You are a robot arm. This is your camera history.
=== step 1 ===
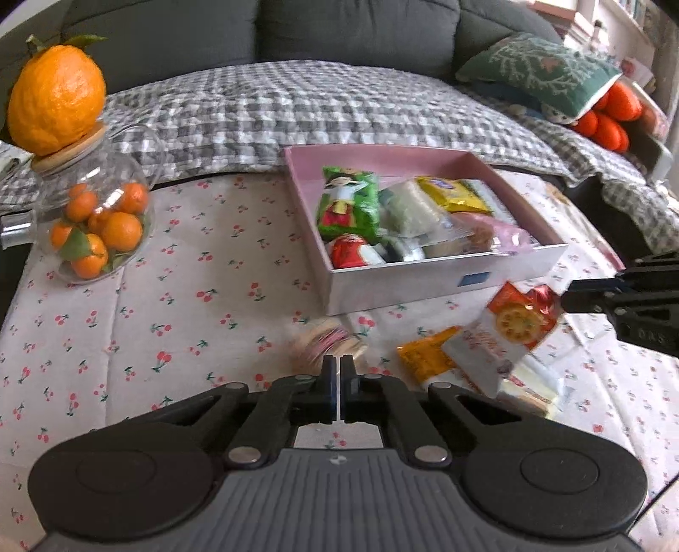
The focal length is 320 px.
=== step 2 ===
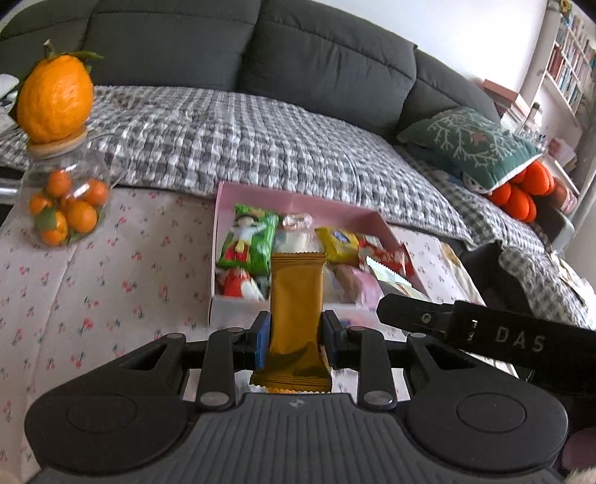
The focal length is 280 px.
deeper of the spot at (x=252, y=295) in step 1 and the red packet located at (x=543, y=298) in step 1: The spot at (x=252, y=295) in step 1.
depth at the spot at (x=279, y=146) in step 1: 33.5 cm.
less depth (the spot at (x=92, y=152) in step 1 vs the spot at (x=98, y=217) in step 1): The spot at (x=92, y=152) in step 1.
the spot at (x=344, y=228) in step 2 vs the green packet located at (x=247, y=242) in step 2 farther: The spot at (x=344, y=228) in step 2.
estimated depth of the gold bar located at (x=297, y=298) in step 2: 15.5 cm.
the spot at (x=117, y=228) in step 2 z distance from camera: 29.9 cm.
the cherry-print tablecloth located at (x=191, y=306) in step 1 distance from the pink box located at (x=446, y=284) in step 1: 20.0 cm.
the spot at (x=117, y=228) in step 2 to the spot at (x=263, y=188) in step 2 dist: 20.4 cm.
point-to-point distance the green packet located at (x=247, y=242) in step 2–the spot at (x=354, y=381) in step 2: 17.4 cm.
